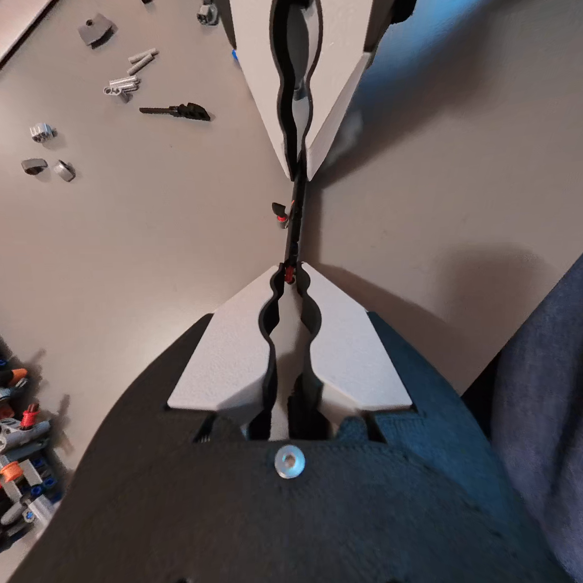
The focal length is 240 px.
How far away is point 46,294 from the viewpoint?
183mm

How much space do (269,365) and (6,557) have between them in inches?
10.00

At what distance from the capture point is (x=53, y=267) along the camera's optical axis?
0.185 m

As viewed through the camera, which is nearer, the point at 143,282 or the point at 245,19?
the point at 245,19

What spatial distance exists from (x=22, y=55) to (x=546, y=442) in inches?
19.38

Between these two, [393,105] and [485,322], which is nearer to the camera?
[485,322]

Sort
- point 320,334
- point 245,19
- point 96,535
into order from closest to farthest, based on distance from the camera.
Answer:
point 96,535, point 320,334, point 245,19

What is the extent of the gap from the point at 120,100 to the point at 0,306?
185mm

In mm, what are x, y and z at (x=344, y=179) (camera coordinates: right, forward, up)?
(37, 169, 77)

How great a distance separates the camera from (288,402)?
0.508ft

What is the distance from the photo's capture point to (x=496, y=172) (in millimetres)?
158

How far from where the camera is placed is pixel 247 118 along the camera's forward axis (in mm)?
183

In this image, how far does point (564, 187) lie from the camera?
152 millimetres

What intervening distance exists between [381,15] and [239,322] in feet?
0.421

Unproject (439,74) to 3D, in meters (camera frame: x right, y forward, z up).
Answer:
(0.103, 0.170, 0.151)

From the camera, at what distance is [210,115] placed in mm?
187

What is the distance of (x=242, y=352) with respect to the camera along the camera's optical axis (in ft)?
0.257

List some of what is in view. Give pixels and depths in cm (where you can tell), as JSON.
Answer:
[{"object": "grey table", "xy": [410, 195], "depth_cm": 16.2}, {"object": "thin black lego rod", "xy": [296, 217], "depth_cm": 15.2}, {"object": "red pin", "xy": [288, 274]}]
